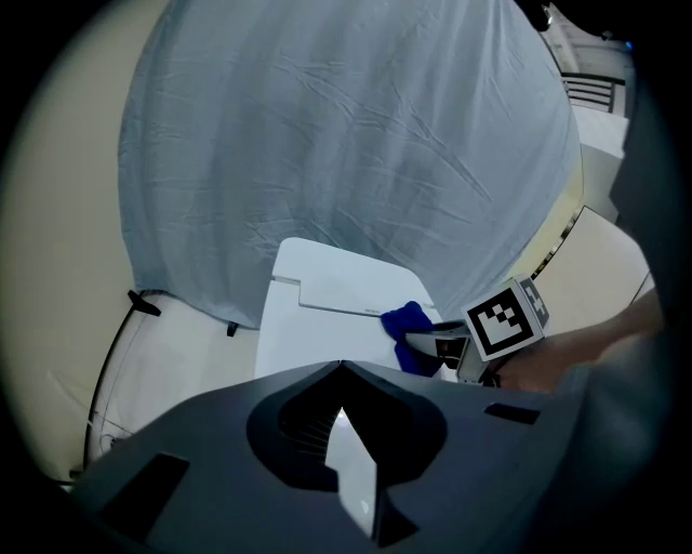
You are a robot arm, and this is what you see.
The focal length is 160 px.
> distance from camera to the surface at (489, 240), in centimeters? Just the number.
60.5
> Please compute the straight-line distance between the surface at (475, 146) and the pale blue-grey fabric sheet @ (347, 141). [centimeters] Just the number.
40.7
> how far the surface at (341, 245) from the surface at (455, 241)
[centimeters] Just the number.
45.8
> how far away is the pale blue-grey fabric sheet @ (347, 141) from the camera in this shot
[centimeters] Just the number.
33.8
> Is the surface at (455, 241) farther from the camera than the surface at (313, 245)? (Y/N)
Y
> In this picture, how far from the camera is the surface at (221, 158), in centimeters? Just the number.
30.3
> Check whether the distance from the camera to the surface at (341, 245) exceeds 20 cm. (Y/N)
Y
